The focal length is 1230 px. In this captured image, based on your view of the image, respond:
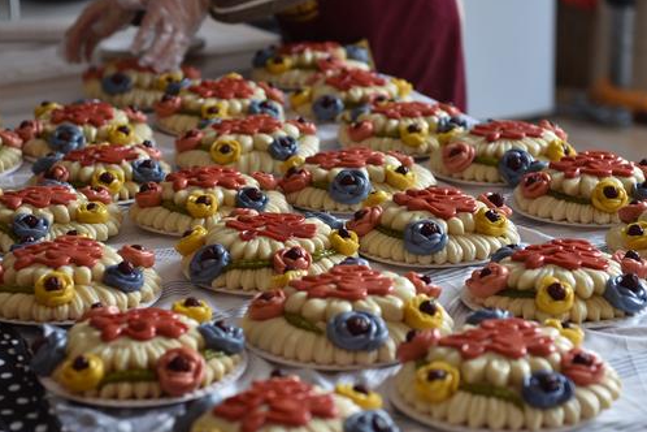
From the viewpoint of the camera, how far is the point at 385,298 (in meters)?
1.39

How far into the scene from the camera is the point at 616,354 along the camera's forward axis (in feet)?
4.51

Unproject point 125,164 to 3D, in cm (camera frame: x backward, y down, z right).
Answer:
(-201, -8, -33)

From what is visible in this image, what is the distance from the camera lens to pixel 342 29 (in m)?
2.82

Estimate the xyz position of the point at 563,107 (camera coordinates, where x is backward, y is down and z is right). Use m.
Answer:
(-5.26, -0.46, 1.02)

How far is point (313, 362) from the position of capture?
53.4 inches

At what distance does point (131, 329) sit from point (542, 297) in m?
0.48

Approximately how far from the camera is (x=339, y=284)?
4.61 ft

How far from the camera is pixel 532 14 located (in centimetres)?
485

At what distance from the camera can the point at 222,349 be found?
1.34 meters

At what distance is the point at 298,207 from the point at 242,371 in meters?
0.59

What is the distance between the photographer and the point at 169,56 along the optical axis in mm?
2580

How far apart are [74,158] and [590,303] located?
943mm

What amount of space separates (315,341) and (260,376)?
7 centimetres

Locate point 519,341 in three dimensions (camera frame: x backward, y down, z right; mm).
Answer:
(-1252, 128, 199)

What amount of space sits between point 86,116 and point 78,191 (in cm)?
40

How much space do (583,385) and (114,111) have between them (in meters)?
1.30

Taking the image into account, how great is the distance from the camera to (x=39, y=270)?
1.54 m

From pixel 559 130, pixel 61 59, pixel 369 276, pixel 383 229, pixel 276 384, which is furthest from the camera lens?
pixel 61 59

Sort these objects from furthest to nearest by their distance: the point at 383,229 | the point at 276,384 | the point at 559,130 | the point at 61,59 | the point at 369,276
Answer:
the point at 61,59 → the point at 559,130 → the point at 383,229 → the point at 369,276 → the point at 276,384

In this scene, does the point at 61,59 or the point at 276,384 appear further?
the point at 61,59

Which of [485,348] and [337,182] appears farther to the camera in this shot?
[337,182]

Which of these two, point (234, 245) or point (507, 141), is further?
point (507, 141)
